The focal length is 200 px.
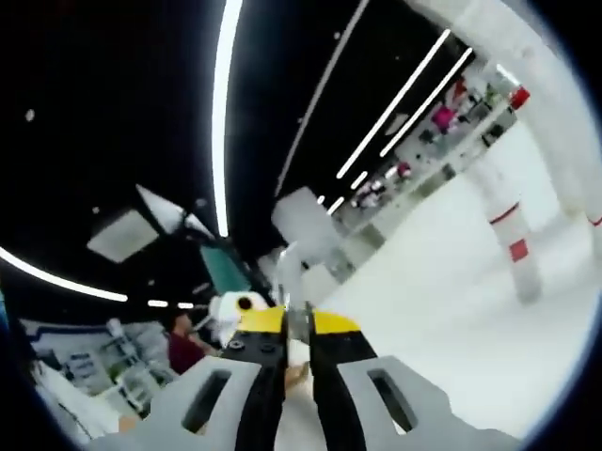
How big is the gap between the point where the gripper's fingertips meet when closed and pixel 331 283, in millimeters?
2028

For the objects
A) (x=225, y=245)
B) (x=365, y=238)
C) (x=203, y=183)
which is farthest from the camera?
(x=365, y=238)

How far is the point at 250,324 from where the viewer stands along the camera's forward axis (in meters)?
0.091

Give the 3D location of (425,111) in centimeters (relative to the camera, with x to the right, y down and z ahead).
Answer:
(288.5, -261.0, 333.7)

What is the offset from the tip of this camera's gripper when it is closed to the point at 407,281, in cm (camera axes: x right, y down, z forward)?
(18.9, 4.8, 19.3)

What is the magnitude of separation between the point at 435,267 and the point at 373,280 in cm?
20.9

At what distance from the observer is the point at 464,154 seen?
1.488 meters

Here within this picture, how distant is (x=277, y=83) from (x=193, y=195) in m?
2.361

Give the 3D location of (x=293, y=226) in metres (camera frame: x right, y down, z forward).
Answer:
(-0.138, 0.039, 5.182)

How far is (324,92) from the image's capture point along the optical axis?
2.725 metres

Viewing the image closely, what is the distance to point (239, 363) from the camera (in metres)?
0.060

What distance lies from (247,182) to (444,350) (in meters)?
4.179

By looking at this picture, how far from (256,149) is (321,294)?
2640mm

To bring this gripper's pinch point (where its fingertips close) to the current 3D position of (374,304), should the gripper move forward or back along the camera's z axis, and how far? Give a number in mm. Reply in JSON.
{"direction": "forward", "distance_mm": 208}

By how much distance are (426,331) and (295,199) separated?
5.151 metres

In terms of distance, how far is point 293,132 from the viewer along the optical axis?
3368 mm

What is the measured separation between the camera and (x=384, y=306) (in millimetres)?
301

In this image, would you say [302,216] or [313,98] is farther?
[302,216]

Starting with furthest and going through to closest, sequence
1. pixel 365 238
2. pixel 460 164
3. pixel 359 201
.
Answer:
pixel 359 201, pixel 365 238, pixel 460 164

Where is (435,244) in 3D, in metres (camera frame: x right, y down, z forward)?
(0.291, 0.042, 0.357)

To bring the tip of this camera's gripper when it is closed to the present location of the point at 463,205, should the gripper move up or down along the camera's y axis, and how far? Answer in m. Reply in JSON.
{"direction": "up", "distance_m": 0.107}

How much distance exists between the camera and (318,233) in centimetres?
495.2

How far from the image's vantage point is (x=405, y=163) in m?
4.135

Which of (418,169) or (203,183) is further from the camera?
(418,169)

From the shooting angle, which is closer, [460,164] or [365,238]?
[460,164]

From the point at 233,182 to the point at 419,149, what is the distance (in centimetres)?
417.7

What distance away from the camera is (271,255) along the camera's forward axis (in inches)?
232.61
